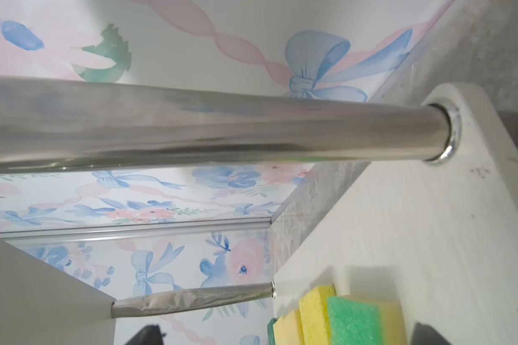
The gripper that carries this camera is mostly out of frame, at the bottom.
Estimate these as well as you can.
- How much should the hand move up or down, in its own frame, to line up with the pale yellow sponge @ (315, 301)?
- down: 132 mm
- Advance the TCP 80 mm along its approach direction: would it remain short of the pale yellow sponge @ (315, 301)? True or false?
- true
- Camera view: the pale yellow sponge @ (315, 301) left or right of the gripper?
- right
